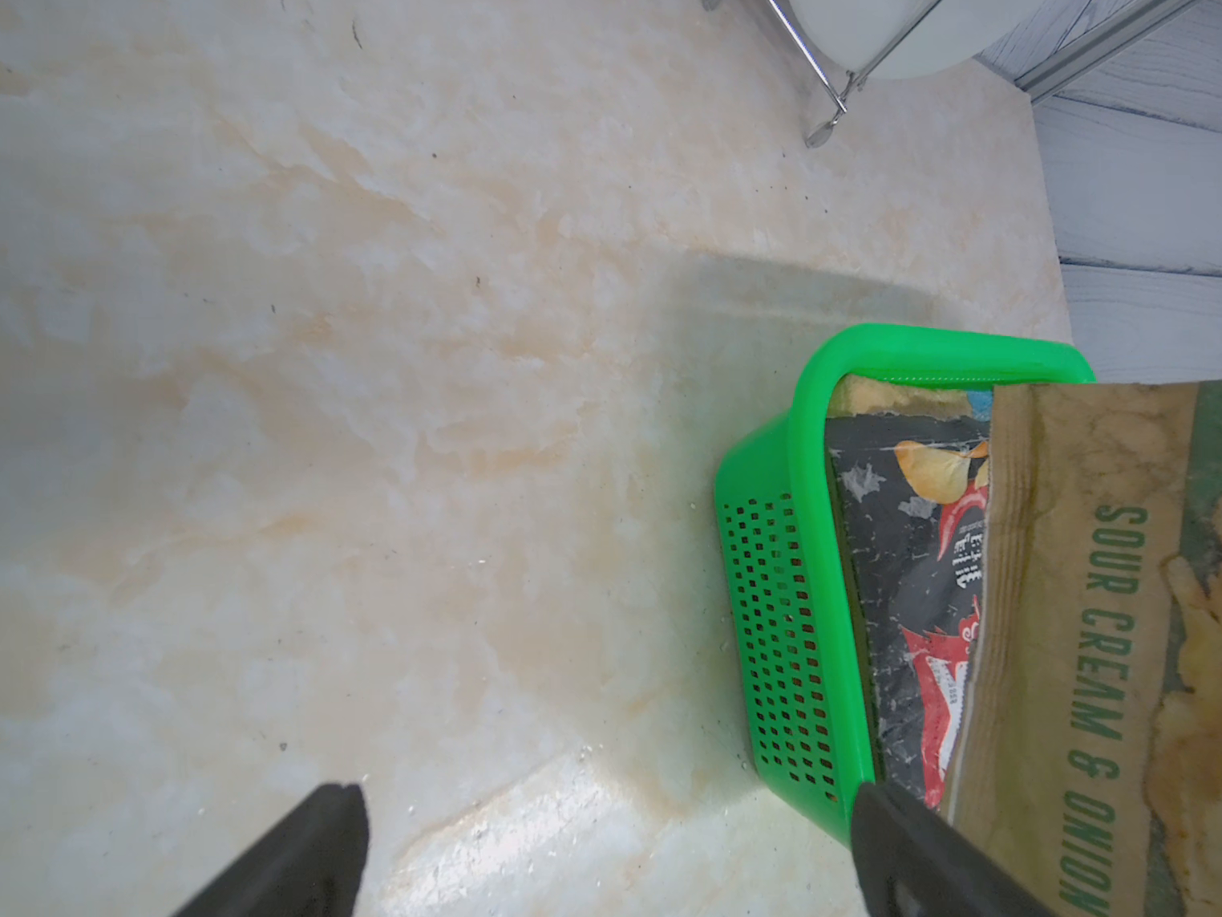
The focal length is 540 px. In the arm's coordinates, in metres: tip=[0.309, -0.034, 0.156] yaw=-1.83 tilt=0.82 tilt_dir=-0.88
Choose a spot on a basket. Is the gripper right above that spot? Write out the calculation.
Basket: pixel (779, 618)
Spot straight below the gripper: (404, 682)
Gap right in the image ≈ 0.164 m
Gap up in the image ≈ 0.021 m
Image right, in the arm's axes = (cos(yaw), sin(yaw)) = (cos(-1.83), sin(-1.83)) = (-0.256, -0.967)
Image up, in the arm's axes = (-sin(yaw), cos(yaw)) = (0.967, -0.256)
Move = gap right × image right + gap up × image up = 0.164 × (-0.256, -0.967) + 0.021 × (0.967, -0.256) = (-0.022, -0.164) m
New position = tip + move = (0.309, -0.034) + (-0.022, -0.164) = (0.287, -0.198) m
Distance to move = √((-0.022)² + (-0.164)²) = 0.165 m
Lined up (within 0.02 m)? 0.165 ≥ 0.02, so no
